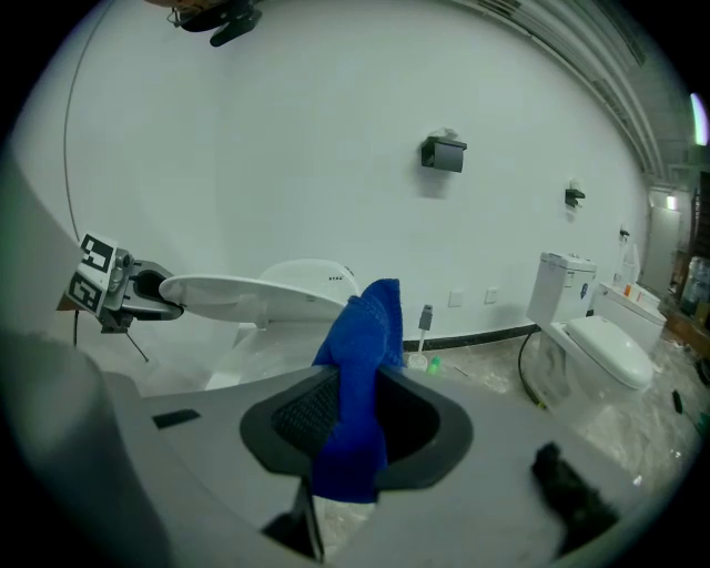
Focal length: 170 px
- I need to know if the spot at pixel column 374, row 358 is closer than 0.04 meters to the camera. Answer in JSON.
- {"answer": false}
- distance the dark box located at column 444, row 152 and the spot at pixel column 378, row 328
Give it in m. Answer in JSON.
- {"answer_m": 0.783}
- nearer the camera? the dark box located at column 444, row 152 or the spot at pixel column 378, row 328
Answer in JSON.
- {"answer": "spot at pixel column 378, row 328"}
